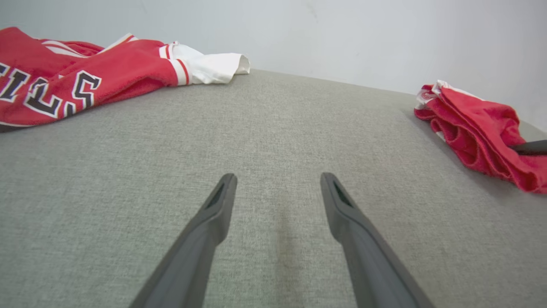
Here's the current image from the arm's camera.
Query: What margin of depth does point (465,66) have over the garment near (474,124)? Reply in plain English.
Result: Roughly 0.423m farther from the camera.
Query: Report the depth value at point (496,132). Reply in plain English.
Result: Looks like 0.212m.
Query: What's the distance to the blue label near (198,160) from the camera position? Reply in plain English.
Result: This photo doesn't show any blue label.
